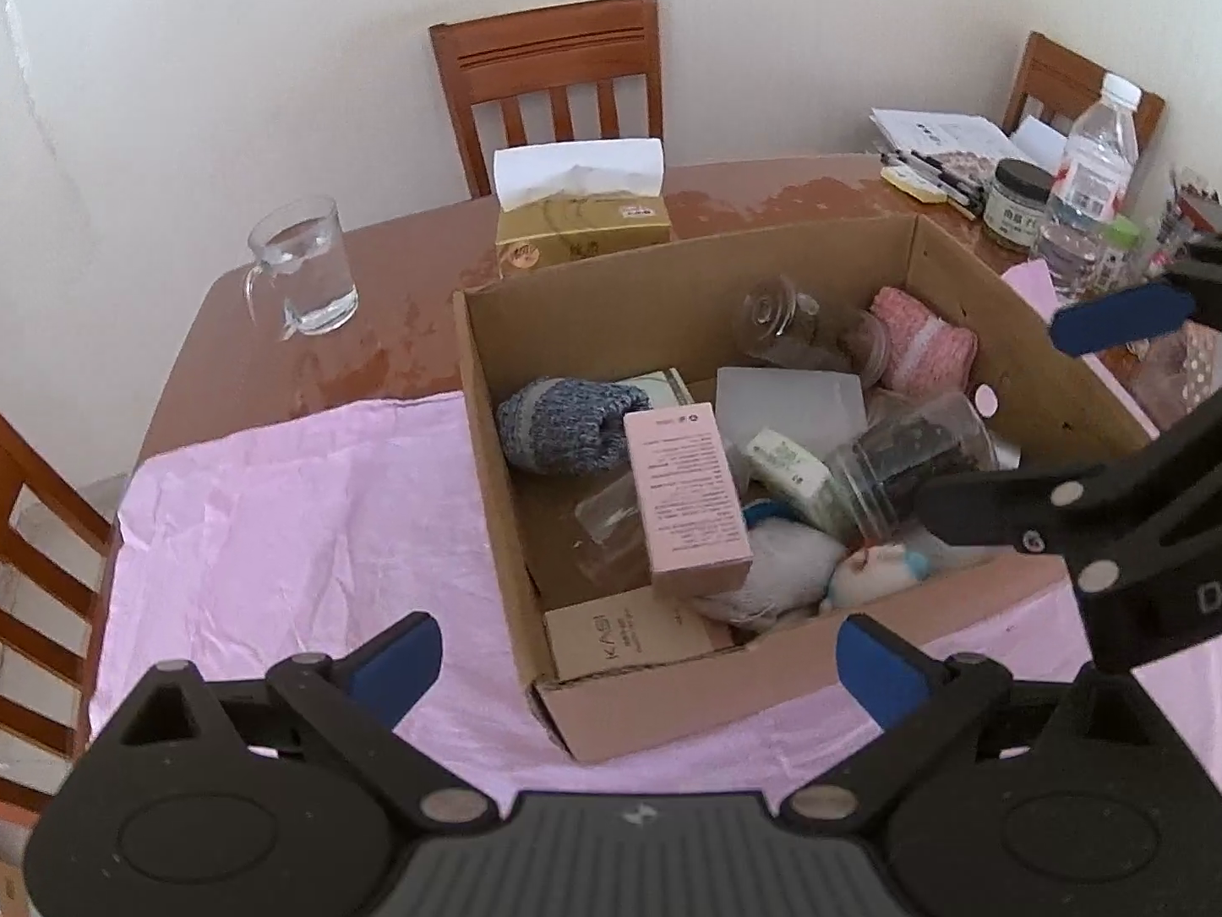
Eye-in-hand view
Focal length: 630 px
Would the plastic jar have to move rightward in the picture to reach its centre? no
To reach the plastic jar from the image centre, should the gripper move away from or towards the image's right edge? towards
Splitting the photo down the middle, which half would be safe to throw away if the part of the pink cloth located at column 309, row 512 is needed, right or left? right
Would a gripper entering from the left border of the photo reach the pink cloth located at column 309, row 512 sooner than one entering from the right border? yes
